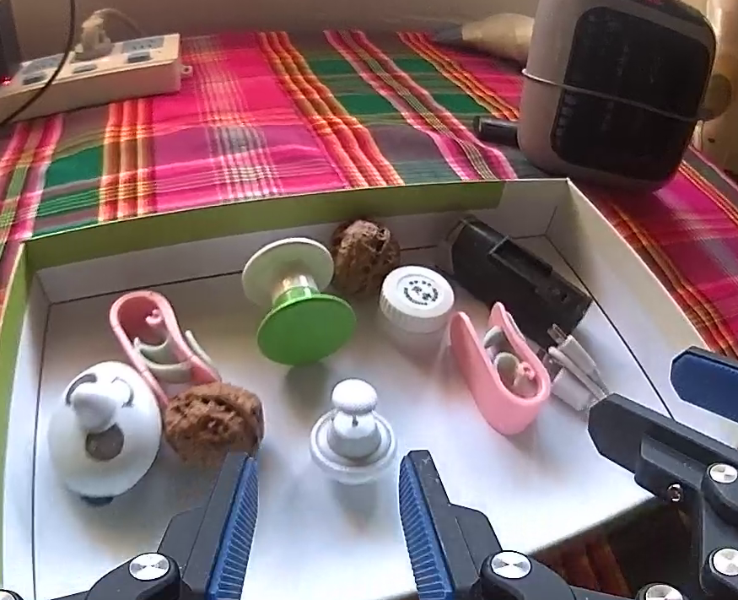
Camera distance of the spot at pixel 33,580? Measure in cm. 11 centimetres.
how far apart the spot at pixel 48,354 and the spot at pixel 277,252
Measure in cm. 10 centimetres.
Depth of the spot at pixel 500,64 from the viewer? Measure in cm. 46 centimetres.
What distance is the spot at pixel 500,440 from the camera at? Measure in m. 0.17 metres.
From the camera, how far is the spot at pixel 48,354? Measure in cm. 17 centimetres.
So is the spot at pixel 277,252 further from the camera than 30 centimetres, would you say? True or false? False.
